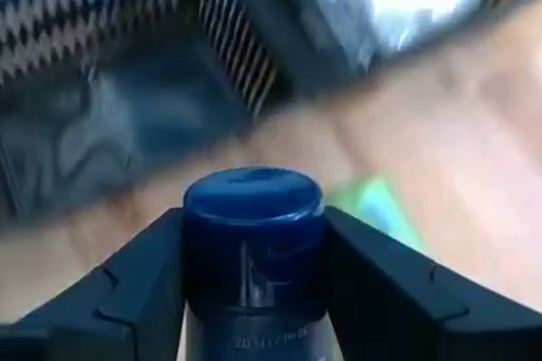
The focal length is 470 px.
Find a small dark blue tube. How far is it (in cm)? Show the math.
Location: (254, 222)
Opposite edges: (187, 286), (319, 283)
Size in the image = sqrt((319 - 187)**2 + (286 - 283)**2) = 132 px
Real size ~ 2.6 cm
Depth = focal length * real size / size in the image = 470 * 2.6 / 132 = 9.3 cm
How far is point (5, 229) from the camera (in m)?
0.178
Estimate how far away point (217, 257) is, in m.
0.087
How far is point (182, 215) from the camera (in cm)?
9.6
